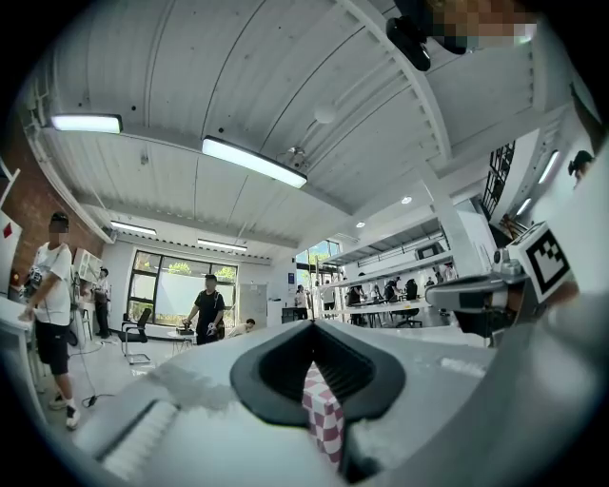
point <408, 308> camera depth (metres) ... 1.21
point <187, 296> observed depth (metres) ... 3.52
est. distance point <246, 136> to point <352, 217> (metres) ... 2.16
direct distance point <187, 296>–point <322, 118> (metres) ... 5.31
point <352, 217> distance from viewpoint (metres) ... 2.66
